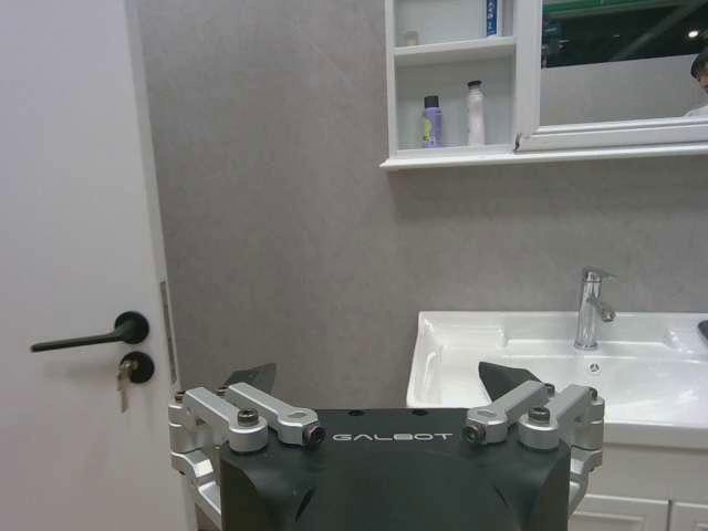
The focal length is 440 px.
From the lens, the door near (79, 278) is about 0.668 m away.
Between the spot at (163, 191) and the spot at (638, 465), the one lying at greater depth is the spot at (163, 191).
The spot at (444, 313) is at a depth of 1.134 m.
